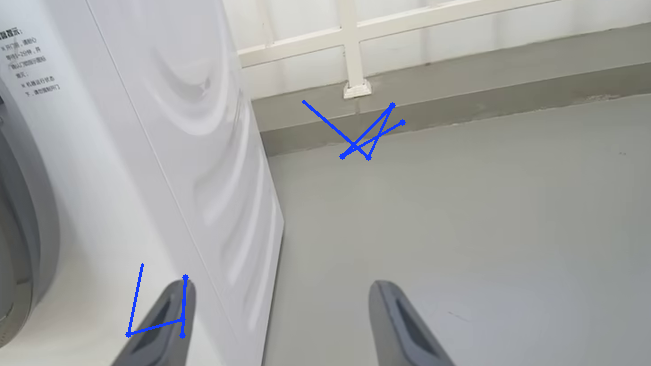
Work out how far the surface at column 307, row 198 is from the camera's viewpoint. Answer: The camera is separated from the surface at column 307, row 198 by 88.6 cm.
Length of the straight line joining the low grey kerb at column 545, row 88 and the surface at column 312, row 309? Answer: The distance from the low grey kerb at column 545, row 88 to the surface at column 312, row 309 is 69.3 cm.
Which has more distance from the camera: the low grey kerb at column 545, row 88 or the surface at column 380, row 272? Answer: In this photo, of the surface at column 380, row 272 and the low grey kerb at column 545, row 88, the more distant one is the low grey kerb at column 545, row 88.
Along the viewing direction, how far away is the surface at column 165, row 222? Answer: The surface at column 165, row 222 lies at roughly 36.0 cm from the camera.
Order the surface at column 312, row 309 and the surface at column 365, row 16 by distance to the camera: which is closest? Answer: Checking the surface at column 312, row 309 against the surface at column 365, row 16, the one with less depth is the surface at column 312, row 309.
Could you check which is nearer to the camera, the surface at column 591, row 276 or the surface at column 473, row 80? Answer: Depth-wise, of the surface at column 591, row 276 and the surface at column 473, row 80, the nearer is the surface at column 591, row 276.
